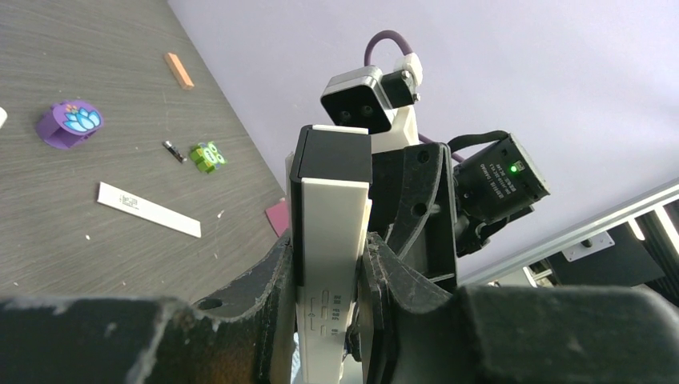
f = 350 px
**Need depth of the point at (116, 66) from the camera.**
54.9 cm or so.

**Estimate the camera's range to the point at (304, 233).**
It's 10.8 cm away.

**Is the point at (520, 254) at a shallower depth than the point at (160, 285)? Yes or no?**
No

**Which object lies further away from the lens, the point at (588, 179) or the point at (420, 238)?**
That would be the point at (588, 179).

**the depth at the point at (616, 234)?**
It's roughly 88.9 cm from the lens.

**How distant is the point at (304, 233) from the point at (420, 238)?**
Close to 11.2 cm.

